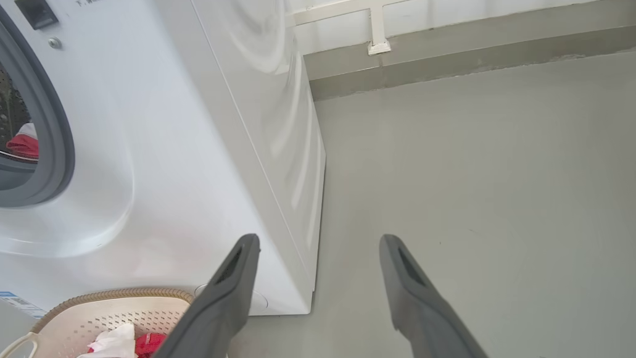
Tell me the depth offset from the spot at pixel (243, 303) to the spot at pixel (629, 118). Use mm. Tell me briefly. 616 mm behind.
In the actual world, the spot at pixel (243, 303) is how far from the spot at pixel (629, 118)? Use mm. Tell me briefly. Somewhere around 969 mm.
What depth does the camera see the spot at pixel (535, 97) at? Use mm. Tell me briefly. 839 mm from the camera.
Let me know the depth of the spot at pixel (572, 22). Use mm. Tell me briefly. I'd estimate 975 mm.
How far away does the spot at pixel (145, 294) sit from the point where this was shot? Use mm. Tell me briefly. I'd estimate 422 mm.
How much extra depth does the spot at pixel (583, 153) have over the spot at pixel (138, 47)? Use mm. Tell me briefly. Around 434 mm deeper.
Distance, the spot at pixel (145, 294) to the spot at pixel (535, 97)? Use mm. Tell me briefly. Looks like 1007 mm.
